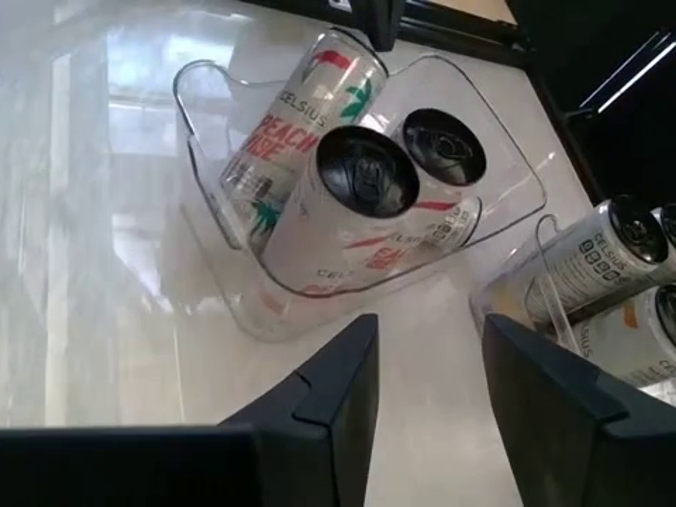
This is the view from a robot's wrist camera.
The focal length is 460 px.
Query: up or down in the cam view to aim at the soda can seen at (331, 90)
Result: up
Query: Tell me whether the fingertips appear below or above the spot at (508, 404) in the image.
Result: Above.
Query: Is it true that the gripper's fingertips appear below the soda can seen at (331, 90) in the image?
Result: Yes.
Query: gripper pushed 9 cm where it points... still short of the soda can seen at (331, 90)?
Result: Yes.
